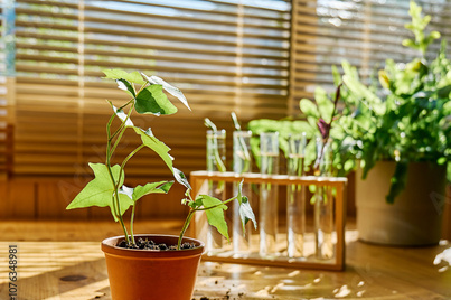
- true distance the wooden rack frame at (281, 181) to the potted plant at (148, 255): 0.398 m
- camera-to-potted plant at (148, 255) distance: 0.796 m
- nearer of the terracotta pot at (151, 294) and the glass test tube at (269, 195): the terracotta pot
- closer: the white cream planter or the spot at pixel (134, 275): the spot at pixel (134, 275)
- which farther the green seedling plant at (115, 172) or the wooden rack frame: the wooden rack frame
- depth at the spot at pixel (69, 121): 1.500 m
